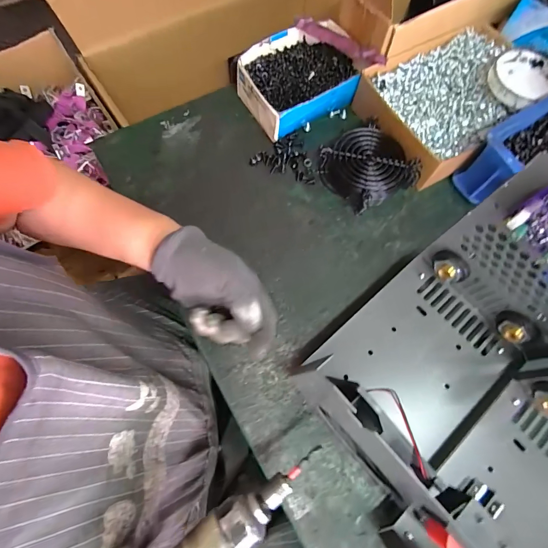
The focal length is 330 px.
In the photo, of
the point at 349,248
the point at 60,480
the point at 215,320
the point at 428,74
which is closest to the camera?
the point at 60,480

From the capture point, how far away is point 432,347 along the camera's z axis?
0.35 m

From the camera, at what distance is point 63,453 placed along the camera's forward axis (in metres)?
0.23

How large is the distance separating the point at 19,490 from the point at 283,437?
0.683ft

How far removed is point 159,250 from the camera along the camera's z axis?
0.992ft

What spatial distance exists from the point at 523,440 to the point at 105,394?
38.3 cm

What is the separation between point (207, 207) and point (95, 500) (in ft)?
0.99

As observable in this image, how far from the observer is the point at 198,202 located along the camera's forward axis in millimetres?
407

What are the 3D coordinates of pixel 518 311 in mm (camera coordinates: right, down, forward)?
(238, 36, 323)

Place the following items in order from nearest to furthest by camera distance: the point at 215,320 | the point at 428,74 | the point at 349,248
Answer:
the point at 215,320 → the point at 349,248 → the point at 428,74

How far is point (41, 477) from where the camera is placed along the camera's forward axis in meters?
0.21

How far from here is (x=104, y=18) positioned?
0.73m

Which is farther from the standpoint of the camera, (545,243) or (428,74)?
(428,74)

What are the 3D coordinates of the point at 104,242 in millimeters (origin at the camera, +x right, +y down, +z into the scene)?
(-166, -31, 325)

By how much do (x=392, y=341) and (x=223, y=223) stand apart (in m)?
0.23

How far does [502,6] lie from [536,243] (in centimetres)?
41.5

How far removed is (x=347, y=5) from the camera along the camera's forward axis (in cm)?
43.3

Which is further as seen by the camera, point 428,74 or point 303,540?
point 428,74

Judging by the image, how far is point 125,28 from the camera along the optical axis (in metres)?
0.75

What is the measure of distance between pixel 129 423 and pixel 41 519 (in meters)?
0.09

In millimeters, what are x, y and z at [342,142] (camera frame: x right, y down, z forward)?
(83, -161, 406)

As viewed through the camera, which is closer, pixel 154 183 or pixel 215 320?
pixel 215 320

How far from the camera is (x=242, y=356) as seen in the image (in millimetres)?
350
